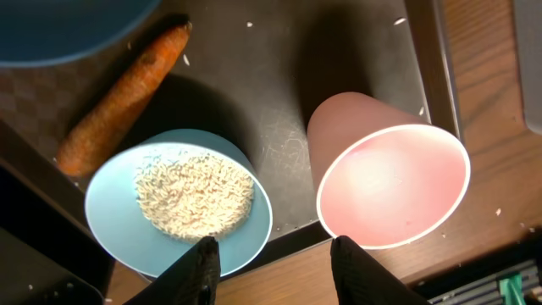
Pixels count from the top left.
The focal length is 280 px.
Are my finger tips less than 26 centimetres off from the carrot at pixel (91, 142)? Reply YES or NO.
YES
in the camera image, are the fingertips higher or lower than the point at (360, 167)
lower
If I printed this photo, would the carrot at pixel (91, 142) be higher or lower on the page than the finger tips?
higher
